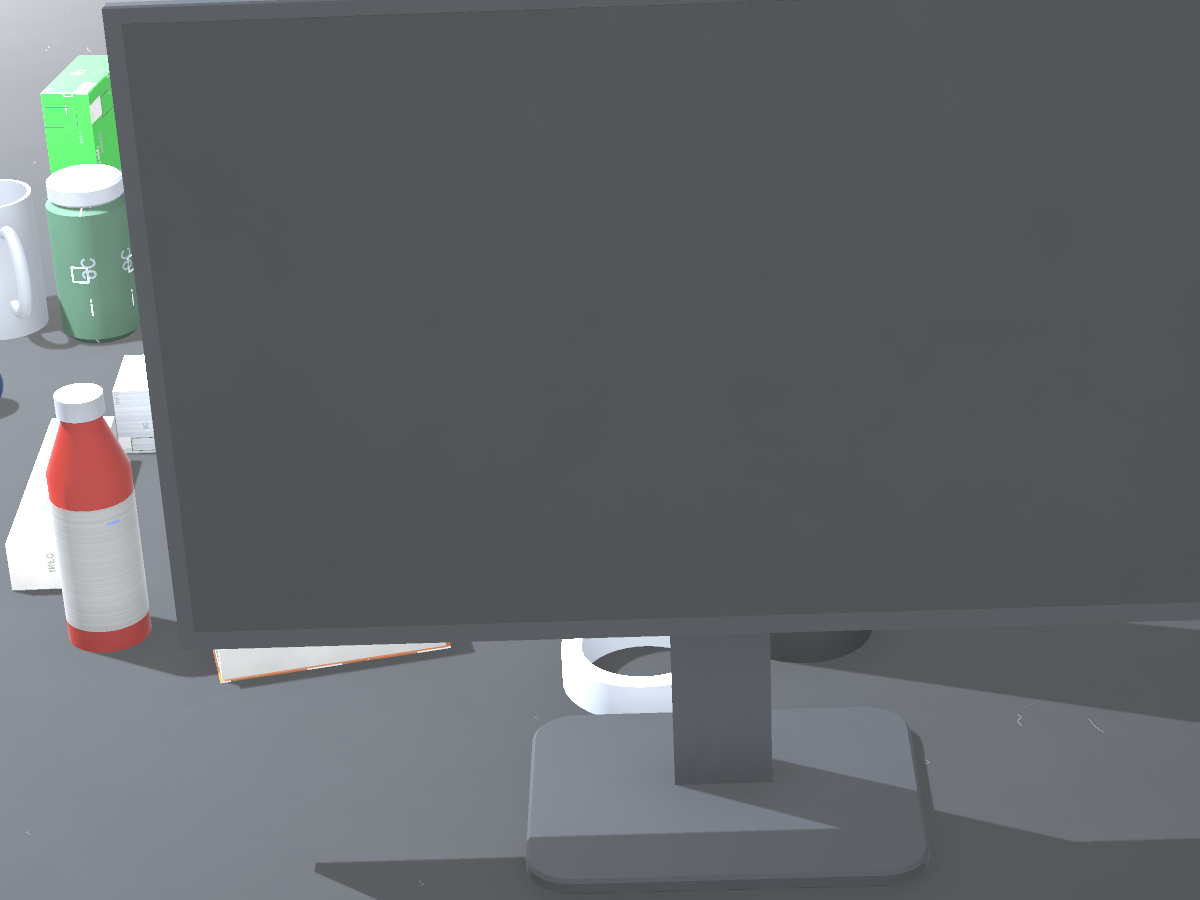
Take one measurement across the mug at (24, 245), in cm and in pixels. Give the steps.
Actual size ≈ 11.9 cm
Edges: (24, 183), (24, 335)
Size in pixels = 335 − 183 = 152 px
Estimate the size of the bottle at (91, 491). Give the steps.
Actual size ≈ 17.4 cm
Edges: (76, 383), (113, 651)
Size in pixels = √((113 − 76)² + (651 − 383)²) = 271 px
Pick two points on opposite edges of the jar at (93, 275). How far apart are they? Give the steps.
Actual size ≈ 13.7 cm
Edges: (80, 165), (102, 342)
Size in pixels = √((102 − 80)² + (342 − 165)²) = 178 px
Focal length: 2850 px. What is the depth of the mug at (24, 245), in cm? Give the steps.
Distance = focal length × actual size ÷ size in pixels = 2850 × 11.9 ÷ 152 = 223.1 cm
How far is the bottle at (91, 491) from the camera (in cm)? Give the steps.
Distance = focal length × actual size ÷ size in pixels = 2850 × 17.4 ÷ 271 = 183.0 cm
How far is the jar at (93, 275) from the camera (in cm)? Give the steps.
Distance = focal length × actual size ÷ size in pixels = 2850 × 13.7 ÷ 178 = 219.4 cm
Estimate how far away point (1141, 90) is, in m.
1.411
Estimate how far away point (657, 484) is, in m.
1.512
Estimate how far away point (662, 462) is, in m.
1.506
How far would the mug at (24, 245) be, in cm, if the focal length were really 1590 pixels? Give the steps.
Distance = focal length × actual size ÷ size in pixels = 1590 × 11.9 ÷ 152 = 124.5 cm
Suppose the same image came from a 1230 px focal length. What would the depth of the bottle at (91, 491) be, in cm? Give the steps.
Distance = focal length × actual size ÷ size in pixels = 1230 × 17.4 ÷ 271 = 79.0 cm
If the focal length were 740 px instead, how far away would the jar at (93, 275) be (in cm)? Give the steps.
Distance = focal length × actual size ÷ size in pixels = 740 × 13.7 ÷ 178 = 57.0 cm
